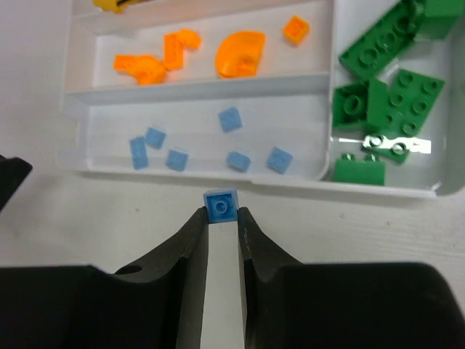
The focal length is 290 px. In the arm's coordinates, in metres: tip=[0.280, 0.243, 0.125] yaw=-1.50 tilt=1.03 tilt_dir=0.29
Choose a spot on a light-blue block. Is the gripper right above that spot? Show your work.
Light-blue block: at (221, 201)
Where the gripper would land: (223, 213)
Error right in the picture ≈ 0.001 m
Error up in the picture ≈ 0.006 m
Picture right, in the arm's axes = (cos(yaw), sin(yaw)) = (cos(-1.50), sin(-1.50)) = (0.071, -0.997)
Picture up, in the arm's axes = (-sin(yaw), cos(yaw)) = (0.997, 0.071)
Move = error right * picture right + error up * picture up = 0.001 * (0.071, -0.997) + 0.006 * (0.997, 0.071) = (0.006, -0.001) m
New position = tip + move = (0.280, 0.243) + (0.006, -0.001) = (0.286, 0.242) m
Distance to move = sqrt(0.006^2 + (-0.001)^2) = 0.006 m
Lined up (within 0.02 m)? 0.006 < 0.02, so yes
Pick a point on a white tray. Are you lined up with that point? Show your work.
White tray: at (283, 105)
Where the gripper would land: (223, 213)
Error right in the picture ≈ 0.015 m
Error up in the picture ≈ 0.090 m
Picture right, in the arm's axes = (cos(yaw), sin(yaw)) = (cos(-1.50), sin(-1.50)) = (0.071, -0.997)
Picture up, in the arm's axes = (-sin(yaw), cos(yaw)) = (0.997, 0.071)
Move = error right * picture right + error up * picture up = 0.015 * (0.071, -0.997) + 0.090 * (0.997, 0.071) = (0.091, -0.009) m
New position = tip + move = (0.280, 0.243) + (0.091, -0.009) = (0.371, 0.234) m
Distance to move = sqrt(0.091^2 + (-0.009)^2) = 0.091 m
Lined up (within 0.02 m)? 0.091 >= 0.02, so no
